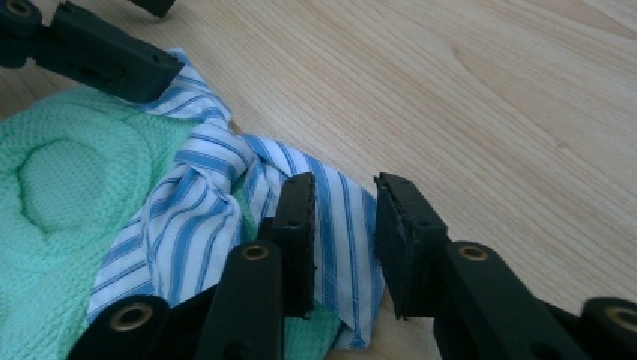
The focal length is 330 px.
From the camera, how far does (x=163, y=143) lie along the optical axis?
0.441 ft

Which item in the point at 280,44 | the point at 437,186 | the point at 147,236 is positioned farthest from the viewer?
the point at 280,44

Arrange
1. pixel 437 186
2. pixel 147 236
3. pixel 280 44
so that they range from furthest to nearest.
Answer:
1. pixel 280 44
2. pixel 437 186
3. pixel 147 236

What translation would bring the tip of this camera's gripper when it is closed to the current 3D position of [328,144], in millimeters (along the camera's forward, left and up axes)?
(19, 5, 21)

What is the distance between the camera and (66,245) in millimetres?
121

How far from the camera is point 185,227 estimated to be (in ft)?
0.300

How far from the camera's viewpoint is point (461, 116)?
130 millimetres

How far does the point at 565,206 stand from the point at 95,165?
179 mm

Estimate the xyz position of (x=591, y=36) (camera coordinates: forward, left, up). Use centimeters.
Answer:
(13.7, -11.5, 6.0)

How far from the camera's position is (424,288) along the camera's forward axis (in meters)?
0.071

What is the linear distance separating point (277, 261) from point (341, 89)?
0.095 metres

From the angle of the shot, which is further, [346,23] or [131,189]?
[346,23]

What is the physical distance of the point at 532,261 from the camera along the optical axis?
0.109 meters

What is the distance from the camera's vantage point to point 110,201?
0.125m

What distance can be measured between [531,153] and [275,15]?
12.8 cm

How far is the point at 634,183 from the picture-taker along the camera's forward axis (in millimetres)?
115

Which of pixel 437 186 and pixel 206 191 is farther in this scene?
pixel 437 186

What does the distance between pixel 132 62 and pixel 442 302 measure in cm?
13.0

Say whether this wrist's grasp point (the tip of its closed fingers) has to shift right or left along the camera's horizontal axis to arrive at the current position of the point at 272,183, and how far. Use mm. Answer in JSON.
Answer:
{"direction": "left", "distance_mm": 23}

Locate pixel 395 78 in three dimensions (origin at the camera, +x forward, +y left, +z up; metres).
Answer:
(0.139, -0.033, 0.043)

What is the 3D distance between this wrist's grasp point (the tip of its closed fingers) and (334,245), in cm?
2.4

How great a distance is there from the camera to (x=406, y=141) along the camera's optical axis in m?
0.128

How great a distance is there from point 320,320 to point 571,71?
13.9 cm

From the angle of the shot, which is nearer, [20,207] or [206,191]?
[206,191]

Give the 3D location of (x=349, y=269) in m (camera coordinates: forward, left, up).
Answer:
(0.089, -0.009, -0.025)

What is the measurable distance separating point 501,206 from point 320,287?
7.3cm

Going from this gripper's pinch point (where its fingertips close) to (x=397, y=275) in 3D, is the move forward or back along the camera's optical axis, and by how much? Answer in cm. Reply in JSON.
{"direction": "back", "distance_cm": 3.7}
